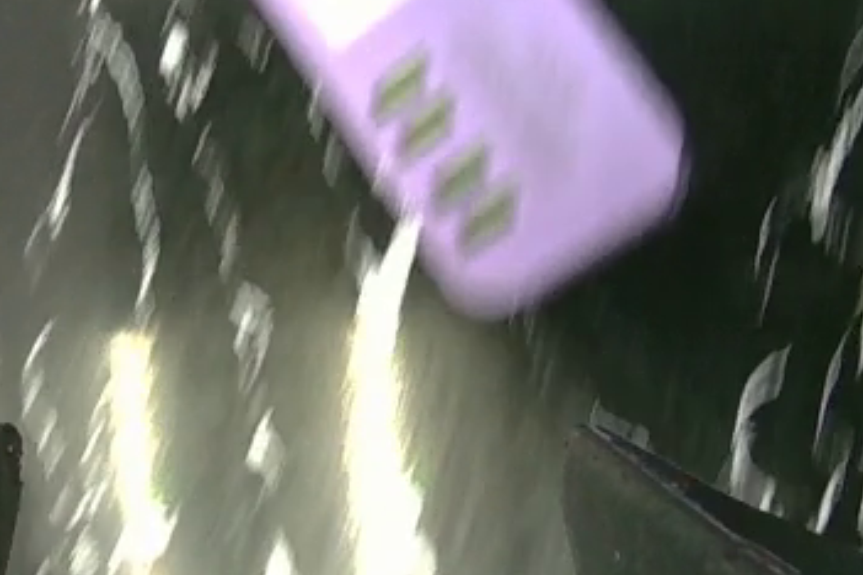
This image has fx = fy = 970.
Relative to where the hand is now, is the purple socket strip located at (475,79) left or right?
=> The purple socket strip located at (475,79)? right.
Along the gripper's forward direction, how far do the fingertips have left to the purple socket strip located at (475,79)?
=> 0.075 m along the approach axis.
